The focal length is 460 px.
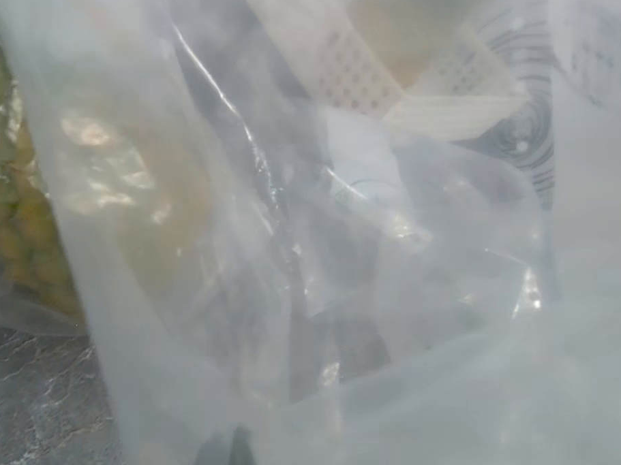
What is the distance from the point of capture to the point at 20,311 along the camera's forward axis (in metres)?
0.20

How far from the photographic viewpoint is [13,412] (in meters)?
0.18

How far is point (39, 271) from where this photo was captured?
169 mm

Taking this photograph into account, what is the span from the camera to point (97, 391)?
0.21 m

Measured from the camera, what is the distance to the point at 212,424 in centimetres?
23.4

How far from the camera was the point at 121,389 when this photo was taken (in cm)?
21.9
